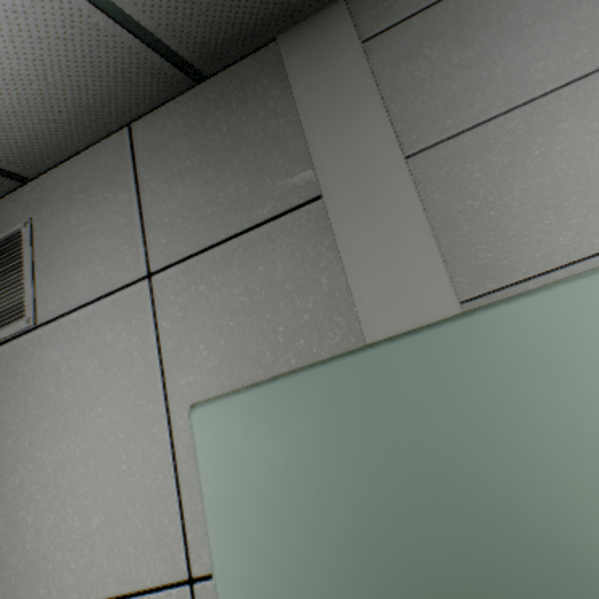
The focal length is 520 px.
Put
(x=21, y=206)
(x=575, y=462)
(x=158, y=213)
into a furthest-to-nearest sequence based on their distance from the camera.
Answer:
(x=21, y=206)
(x=158, y=213)
(x=575, y=462)

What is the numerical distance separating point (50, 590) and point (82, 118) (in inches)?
67.2

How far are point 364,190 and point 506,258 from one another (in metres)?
0.48

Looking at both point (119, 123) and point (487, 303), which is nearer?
point (487, 303)

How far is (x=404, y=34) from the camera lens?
1.62 meters

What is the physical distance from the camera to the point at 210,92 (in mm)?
2000

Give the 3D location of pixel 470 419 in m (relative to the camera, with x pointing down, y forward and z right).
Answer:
(0.27, 1.25, 0.41)

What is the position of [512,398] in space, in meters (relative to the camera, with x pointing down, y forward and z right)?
(0.22, 1.22, 0.50)

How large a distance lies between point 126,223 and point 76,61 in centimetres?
63

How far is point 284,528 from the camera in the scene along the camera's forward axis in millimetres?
1393

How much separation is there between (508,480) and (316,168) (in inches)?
41.7

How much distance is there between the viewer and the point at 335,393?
4.55 ft

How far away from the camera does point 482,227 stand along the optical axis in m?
1.44

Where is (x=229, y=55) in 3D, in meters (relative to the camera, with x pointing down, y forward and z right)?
(-0.95, 1.89, -0.27)

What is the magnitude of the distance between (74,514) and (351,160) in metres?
1.57

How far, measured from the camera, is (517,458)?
120 centimetres

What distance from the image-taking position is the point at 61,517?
2057 millimetres

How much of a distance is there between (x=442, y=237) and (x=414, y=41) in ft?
2.28

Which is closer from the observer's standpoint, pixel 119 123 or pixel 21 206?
pixel 119 123

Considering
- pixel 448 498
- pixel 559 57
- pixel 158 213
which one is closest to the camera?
pixel 448 498

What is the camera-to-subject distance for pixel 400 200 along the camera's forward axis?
5.05ft

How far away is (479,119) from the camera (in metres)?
1.47
